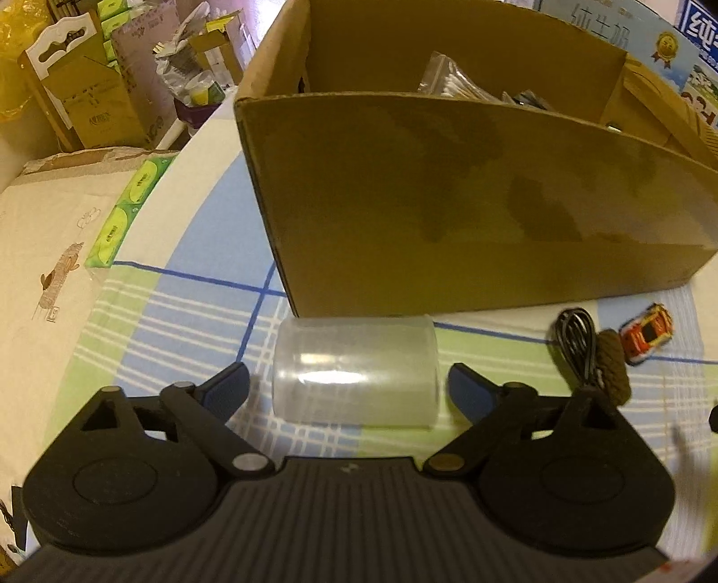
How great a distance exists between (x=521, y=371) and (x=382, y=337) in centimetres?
8.5

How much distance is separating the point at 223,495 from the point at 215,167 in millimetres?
254

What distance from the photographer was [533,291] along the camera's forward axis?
0.163 m

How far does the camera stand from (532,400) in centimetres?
8.3

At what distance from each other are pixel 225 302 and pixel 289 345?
2.40 inches

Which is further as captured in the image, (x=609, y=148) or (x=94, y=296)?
(x=94, y=296)

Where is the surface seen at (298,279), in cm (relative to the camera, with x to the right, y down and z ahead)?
(-2.1, -0.2, 13.8)

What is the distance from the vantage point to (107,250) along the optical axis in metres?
0.426

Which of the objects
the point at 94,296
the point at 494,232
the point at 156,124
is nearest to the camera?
the point at 494,232

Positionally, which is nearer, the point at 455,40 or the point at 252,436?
the point at 252,436

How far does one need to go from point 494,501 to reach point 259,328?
0.152 m

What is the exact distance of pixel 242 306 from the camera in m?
0.184

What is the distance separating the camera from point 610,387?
0.439 ft

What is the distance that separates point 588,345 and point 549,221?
0.091m

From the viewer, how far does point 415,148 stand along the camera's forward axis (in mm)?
82

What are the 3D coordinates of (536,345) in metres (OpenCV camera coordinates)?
(0.109, 0.035, 0.172)

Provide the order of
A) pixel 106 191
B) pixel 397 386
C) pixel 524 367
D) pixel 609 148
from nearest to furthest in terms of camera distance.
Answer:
pixel 609 148 → pixel 397 386 → pixel 524 367 → pixel 106 191

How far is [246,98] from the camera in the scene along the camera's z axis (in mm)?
71

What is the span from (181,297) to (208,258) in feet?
0.102

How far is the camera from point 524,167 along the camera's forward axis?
0.087 metres

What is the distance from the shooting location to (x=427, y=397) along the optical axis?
0.461 ft

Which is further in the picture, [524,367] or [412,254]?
[524,367]

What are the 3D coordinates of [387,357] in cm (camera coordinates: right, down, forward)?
(1.6, 3.2, 14.6)
